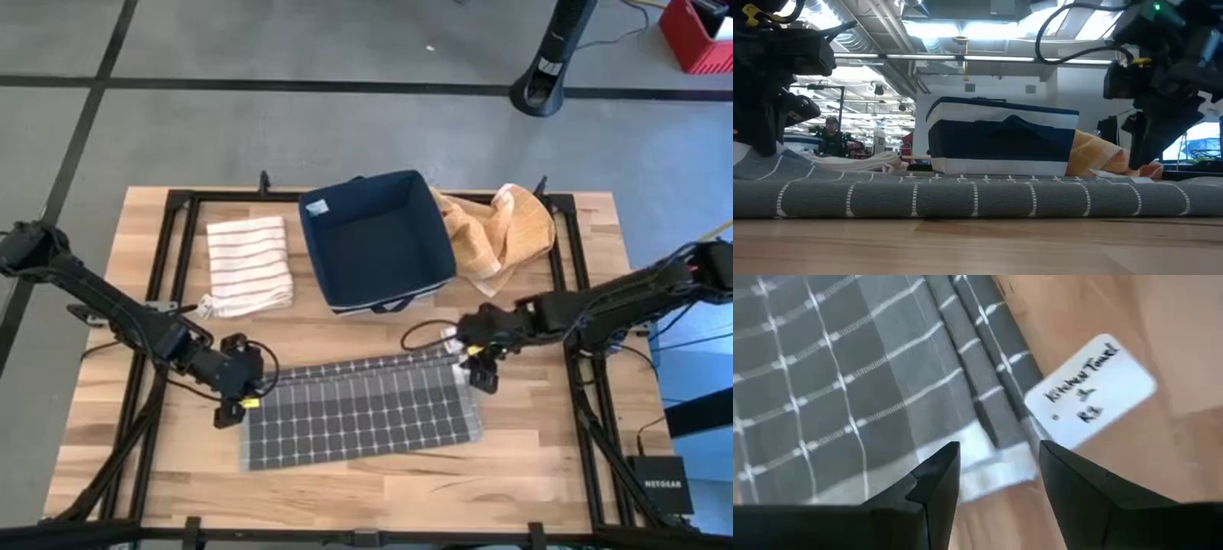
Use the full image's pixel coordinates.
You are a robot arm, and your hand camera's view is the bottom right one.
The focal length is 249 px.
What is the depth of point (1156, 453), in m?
0.124
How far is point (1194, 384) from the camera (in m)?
0.123
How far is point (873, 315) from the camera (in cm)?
16.4
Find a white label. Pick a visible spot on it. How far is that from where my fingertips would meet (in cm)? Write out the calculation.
Where the fingertips would meet: at (1001, 455), depth ≈ 10.9 cm
White label: at (1091, 380), depth ≈ 13.3 cm
Ahead = object depth - fingertip depth = 13.3 - 10.9 = 2.4 cm
Right of the fingertips ≈ 5.1 cm
Down from the fingertips ≈ -3.7 cm
Total distance = sqrt(ahead^2 + right^2 + down^2) = sqrt(2.4^2 + 5.1^2 + (-3.7)^2) = 6.7 cm
